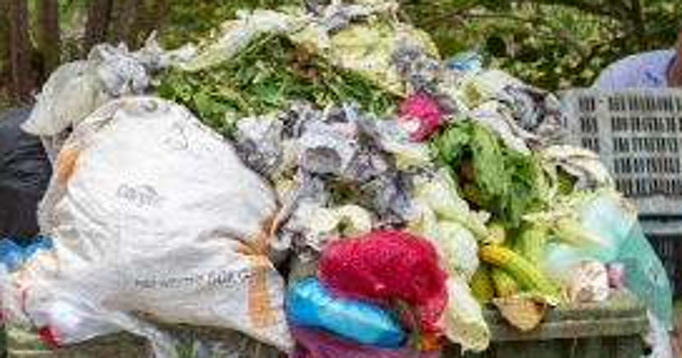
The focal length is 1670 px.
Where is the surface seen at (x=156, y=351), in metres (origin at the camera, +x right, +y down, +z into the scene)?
(-0.37, 0.34, 3.33)

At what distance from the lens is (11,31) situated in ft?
23.1

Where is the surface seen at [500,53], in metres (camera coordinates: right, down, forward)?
(0.91, -0.72, 9.61)

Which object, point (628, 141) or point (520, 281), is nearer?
point (520, 281)

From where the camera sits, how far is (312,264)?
340cm

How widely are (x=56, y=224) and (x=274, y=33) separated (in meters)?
0.81

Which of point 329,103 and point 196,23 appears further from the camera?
point 196,23

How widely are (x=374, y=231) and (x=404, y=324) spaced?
0.71ft

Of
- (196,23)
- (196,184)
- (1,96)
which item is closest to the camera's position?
(196,184)

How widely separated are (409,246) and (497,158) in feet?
1.80

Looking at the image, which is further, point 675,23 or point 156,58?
point 675,23

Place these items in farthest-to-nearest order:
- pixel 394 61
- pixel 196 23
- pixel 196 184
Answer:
pixel 196 23, pixel 394 61, pixel 196 184

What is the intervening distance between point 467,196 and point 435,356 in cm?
53

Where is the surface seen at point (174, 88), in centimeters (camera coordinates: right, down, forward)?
(-38, -20, 377)

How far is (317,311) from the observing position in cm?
328

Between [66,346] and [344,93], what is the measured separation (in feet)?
3.23

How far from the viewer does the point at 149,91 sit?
12.5ft

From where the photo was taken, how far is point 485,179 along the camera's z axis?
3.71 meters

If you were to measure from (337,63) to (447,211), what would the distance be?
64cm

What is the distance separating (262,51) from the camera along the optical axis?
406 cm

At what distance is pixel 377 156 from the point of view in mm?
3543

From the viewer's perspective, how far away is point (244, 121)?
364 cm

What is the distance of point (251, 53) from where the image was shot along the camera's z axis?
4.04 metres
